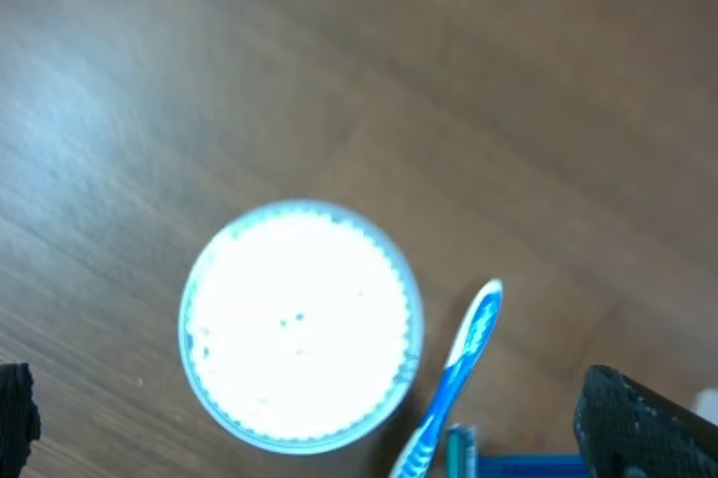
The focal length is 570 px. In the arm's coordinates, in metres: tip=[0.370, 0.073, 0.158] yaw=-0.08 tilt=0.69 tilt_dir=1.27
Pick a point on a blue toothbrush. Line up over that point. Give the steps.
Blue toothbrush: at (409, 470)
Spot straight below the gripper: (258, 356)
Error right in the picture ~ 0.073 m
Error up in the picture ~ -0.053 m
Picture right, in the arm's axes = (cos(yaw), sin(yaw)) = (cos(-0.08), sin(-0.08)) = (0.997, -0.080)
Picture up, in the arm's axes = (-sin(yaw), cos(yaw)) = (0.080, 0.997)
Move = error right * picture right + error up * picture up = 0.073 * (0.997, -0.080) + (-0.053) * (0.080, 0.997) = (0.069, -0.059) m
Target = tip + move = (0.370, 0.073) + (0.069, -0.059) = (0.439, 0.014) m
Length of the move = sqrt(0.069**2 + (-0.059)**2) = 0.091 m
Lined up already (within 0.02 m)? 0.091 >= 0.02, so no
